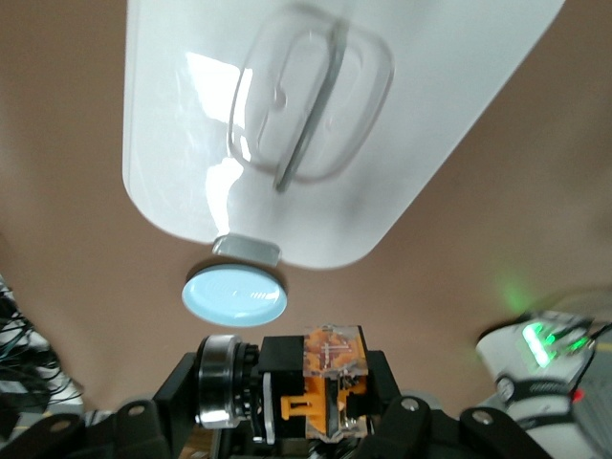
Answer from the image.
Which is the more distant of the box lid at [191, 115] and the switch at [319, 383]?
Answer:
The box lid sits farther back.
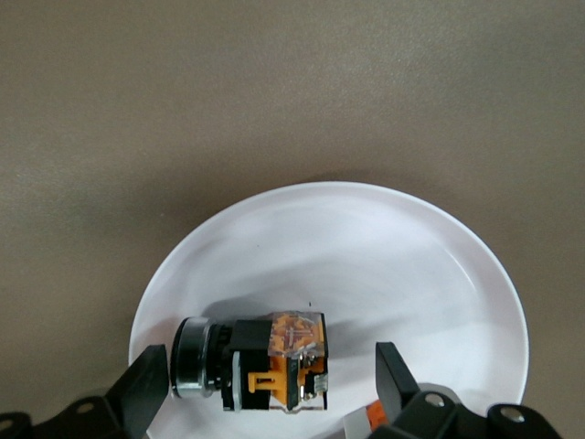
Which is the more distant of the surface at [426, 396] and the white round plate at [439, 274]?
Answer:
The white round plate at [439, 274] sits farther back.
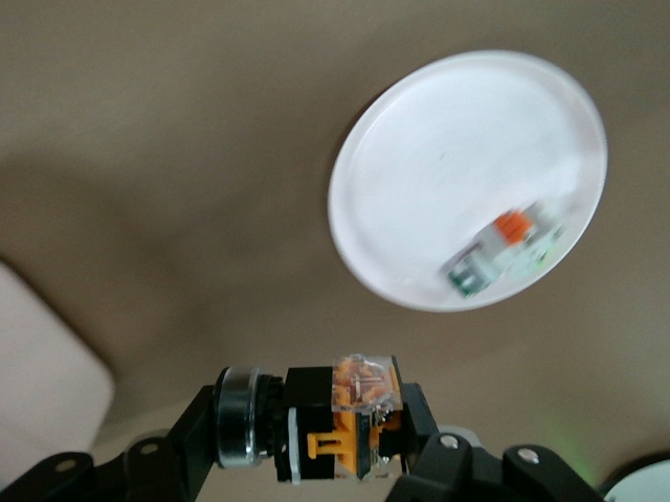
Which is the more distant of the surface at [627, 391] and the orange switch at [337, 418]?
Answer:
The surface at [627, 391] sits farther back.
